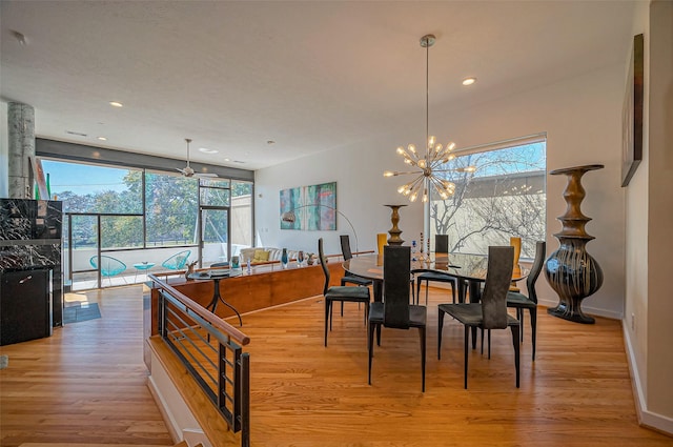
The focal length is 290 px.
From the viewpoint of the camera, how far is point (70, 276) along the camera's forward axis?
5.85 metres

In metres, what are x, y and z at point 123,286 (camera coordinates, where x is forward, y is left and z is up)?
(6.16, 4.58, -1.36)

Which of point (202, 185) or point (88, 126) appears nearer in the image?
point (88, 126)

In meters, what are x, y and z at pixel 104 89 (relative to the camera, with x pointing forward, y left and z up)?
(3.72, 3.01, 1.73)

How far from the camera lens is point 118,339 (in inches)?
136

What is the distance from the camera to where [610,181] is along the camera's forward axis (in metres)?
3.41

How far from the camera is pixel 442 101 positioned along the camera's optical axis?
4.25 m

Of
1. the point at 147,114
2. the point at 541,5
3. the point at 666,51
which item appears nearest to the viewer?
the point at 666,51

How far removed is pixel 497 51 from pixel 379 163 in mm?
3087

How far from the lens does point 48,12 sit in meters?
2.33

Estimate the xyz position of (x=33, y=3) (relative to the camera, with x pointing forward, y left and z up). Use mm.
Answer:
(2236, 2365, 1713)

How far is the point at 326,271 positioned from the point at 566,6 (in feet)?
10.9

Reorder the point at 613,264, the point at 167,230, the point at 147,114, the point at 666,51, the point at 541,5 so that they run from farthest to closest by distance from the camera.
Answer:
the point at 167,230, the point at 147,114, the point at 613,264, the point at 541,5, the point at 666,51

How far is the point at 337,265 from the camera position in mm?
5082

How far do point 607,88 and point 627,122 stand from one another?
137 centimetres

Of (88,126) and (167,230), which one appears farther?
(167,230)

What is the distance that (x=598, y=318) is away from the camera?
3.47 meters

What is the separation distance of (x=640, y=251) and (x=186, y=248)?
8.28 meters

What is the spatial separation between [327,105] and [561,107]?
123 inches

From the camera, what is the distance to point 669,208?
5.54 ft

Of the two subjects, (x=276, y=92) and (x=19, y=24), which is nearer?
(x=19, y=24)

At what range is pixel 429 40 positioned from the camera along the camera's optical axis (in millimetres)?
2738

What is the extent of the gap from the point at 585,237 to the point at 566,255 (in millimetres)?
273
